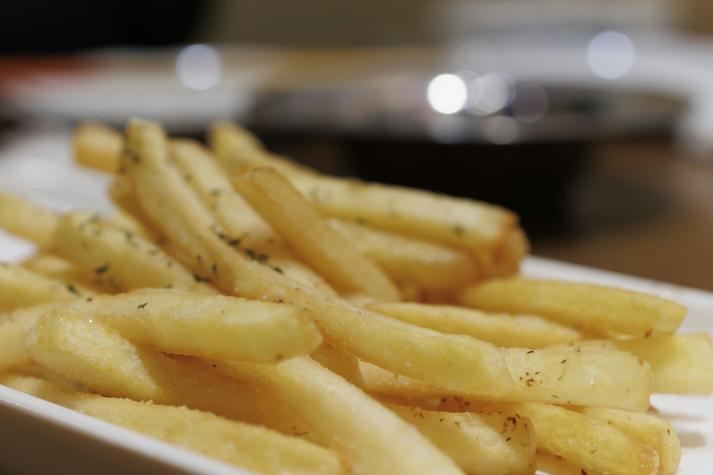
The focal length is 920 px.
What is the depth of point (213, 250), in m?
0.18
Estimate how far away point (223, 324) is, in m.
0.16
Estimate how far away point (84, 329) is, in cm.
16.8
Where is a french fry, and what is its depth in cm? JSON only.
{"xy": [276, 286], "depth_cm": 17.1}
